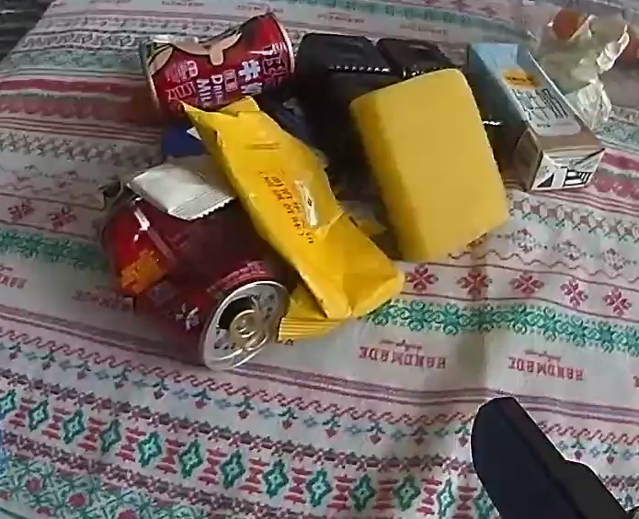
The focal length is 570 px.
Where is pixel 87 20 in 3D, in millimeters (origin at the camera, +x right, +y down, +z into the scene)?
(-200, -213, 439)

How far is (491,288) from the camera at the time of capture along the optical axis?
0.922ft

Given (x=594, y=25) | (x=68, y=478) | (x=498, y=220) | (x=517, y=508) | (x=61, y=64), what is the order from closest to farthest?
(x=517, y=508)
(x=68, y=478)
(x=498, y=220)
(x=594, y=25)
(x=61, y=64)

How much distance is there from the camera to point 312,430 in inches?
9.11

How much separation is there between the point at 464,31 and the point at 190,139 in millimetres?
273

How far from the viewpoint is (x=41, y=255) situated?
0.278 meters

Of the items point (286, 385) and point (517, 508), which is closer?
point (517, 508)

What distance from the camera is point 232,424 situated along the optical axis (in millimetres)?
229

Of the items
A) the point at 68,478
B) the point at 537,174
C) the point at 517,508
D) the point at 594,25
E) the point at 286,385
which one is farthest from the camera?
the point at 594,25

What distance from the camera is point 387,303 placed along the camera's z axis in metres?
0.275

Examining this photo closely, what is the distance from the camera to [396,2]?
468mm

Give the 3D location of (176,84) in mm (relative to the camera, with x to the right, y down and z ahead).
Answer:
(-78, -98, 299)

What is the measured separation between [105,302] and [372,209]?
0.144 meters

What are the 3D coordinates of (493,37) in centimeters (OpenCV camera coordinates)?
(15.5, -18.8, 44.7)

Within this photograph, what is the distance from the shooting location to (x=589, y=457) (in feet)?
0.728

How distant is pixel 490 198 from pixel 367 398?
0.383 feet

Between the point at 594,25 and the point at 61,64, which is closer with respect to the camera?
the point at 594,25

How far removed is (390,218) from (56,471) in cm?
19.1

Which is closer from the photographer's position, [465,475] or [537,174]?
[465,475]

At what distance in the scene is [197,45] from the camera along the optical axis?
0.297 meters

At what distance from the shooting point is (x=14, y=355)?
0.238m

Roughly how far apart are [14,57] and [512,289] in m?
0.421

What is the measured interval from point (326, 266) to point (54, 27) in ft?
1.211
